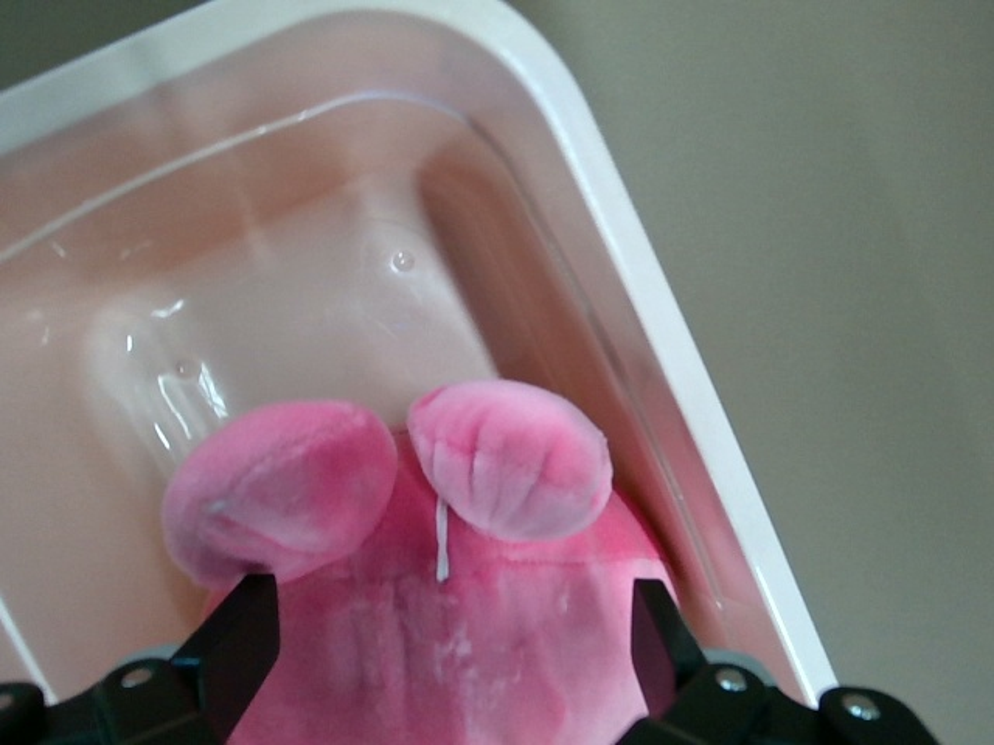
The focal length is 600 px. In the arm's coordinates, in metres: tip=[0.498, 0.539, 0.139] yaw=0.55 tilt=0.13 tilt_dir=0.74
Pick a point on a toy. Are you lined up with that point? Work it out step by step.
Toy: at (457, 554)
Spot straight below the gripper: (457, 570)
Gap right in the image ≈ 0.000 m
Gap up in the image ≈ 0.004 m
Image right, in the arm's axes = (cos(yaw), sin(yaw)) = (cos(0.55), sin(0.55)) = (0.853, 0.523)
Image up, in the arm's axes = (-sin(yaw), cos(yaw)) = (-0.523, 0.853)
Move = gap right × image right + gap up × image up = 0.000 × (0.853, 0.523) + 0.004 × (-0.523, 0.853) = (-0.002, 0.003) m
Goal = tip + move = (0.498, 0.539) + (-0.002, 0.003) = (0.496, 0.542) m
Distance to move = √((-0.002)² + 0.003²) = 0.004 m
Lined up (within 0.02 m)? 0.004 < 0.02, so yes
